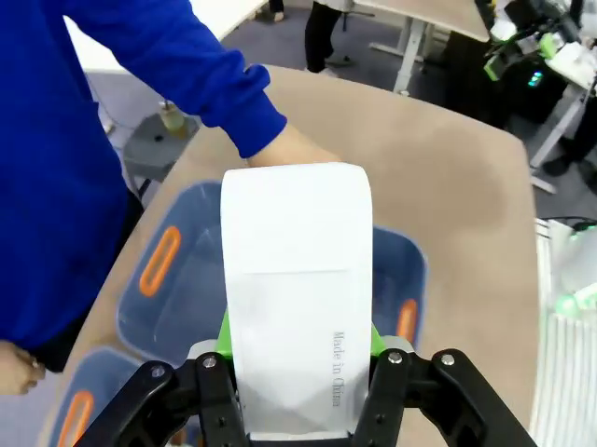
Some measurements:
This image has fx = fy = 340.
- the surface at 397,57 vs the surface at 213,349 depth delta (cm): 192.5
- the surface at 438,97 observed depth (cm): 176.9
- distance the surface at 438,97 to the surface at 475,268 (cm): 168.9
- closer: the surface at 446,293 or the surface at 206,397: surface at 206,397
- camera depth of the surface at 475,268 (cm): 44.7
- camera depth of the surface at 390,305 (cm): 39.9
- distance from the surface at 446,293 to the surface at 390,305 (cm): 9.2
- est. distance the surface at 397,57 to the surface at 206,397 (cm): 245.6
